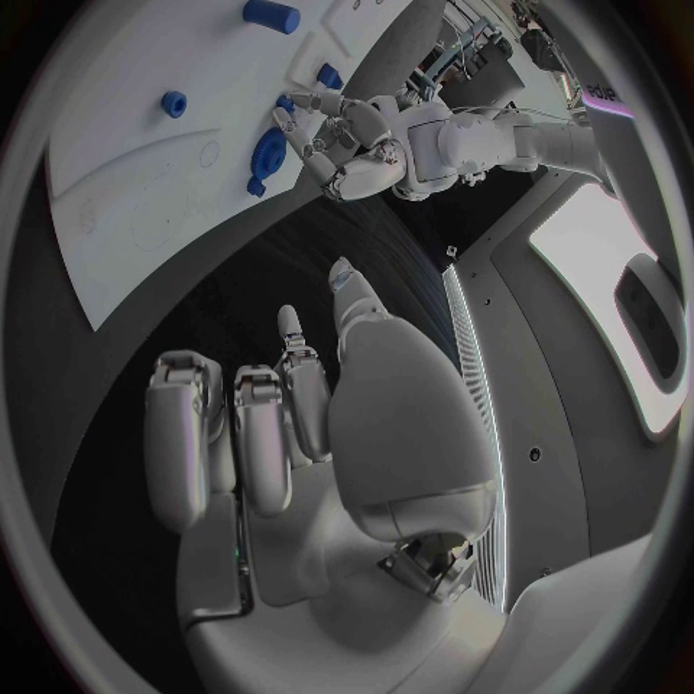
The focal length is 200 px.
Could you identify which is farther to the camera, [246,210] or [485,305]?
[485,305]

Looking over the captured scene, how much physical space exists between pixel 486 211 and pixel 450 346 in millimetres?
1741

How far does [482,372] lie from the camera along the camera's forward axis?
67.65 inches

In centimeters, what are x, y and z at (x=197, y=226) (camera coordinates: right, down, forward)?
(-16.7, -11.1, 17.4)

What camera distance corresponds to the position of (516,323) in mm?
1496

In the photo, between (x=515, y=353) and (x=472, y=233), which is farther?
(x=472, y=233)

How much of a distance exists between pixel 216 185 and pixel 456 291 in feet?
9.806

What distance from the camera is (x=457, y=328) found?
2.261m

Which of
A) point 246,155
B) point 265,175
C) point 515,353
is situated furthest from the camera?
point 515,353

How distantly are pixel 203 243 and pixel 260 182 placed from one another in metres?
0.105

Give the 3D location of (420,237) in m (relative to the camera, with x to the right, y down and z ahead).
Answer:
(1.139, -1.259, 2.542)

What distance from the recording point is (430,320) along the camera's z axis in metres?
1.772

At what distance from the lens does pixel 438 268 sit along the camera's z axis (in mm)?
2833

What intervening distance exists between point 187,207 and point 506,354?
225.2cm

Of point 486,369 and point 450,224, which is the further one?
point 450,224

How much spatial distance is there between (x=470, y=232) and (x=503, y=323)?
1.341 metres

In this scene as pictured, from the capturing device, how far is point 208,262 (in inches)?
10.06

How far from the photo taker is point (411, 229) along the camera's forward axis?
2475 millimetres

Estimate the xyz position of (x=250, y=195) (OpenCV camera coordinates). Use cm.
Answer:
(-13.4, -17.8, 23.9)

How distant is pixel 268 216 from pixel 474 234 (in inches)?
122.34

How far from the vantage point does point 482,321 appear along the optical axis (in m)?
1.922

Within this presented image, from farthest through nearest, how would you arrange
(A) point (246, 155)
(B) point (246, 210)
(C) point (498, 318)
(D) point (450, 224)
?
1. (D) point (450, 224)
2. (C) point (498, 318)
3. (B) point (246, 210)
4. (A) point (246, 155)

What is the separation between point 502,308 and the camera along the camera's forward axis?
1709mm
